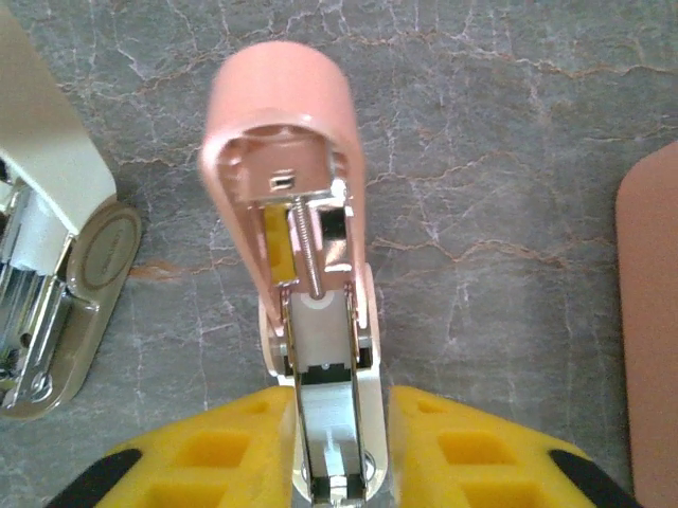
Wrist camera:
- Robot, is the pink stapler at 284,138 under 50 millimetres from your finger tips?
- No
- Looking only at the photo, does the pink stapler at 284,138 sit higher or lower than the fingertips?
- Higher
